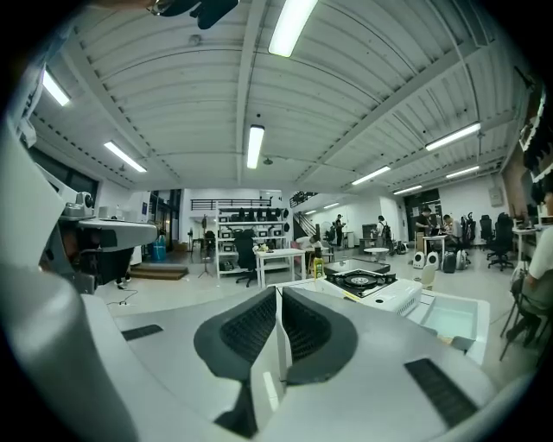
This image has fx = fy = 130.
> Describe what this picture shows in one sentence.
A fisheye view over a gripper shows a bright, open workshop with a portable stove and a clear-sided tub nearby, and desks, office chairs, shelves and several people in the background.
> checking depth order, the surface at (255, 111) or the stove at pixel (371, 285) nearer the camera?
the stove at pixel (371, 285)
> what depth is the surface at (232, 171) at
Round it.
356 cm
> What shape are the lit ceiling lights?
They are long, narrow rectangles.
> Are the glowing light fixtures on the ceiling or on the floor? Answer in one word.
Ceiling
> From this vantage point, how far off is the surface at (360, 207)? Round it.
464 cm
> For this image, determine the depth of the surface at (275, 146). Round it.
262 cm
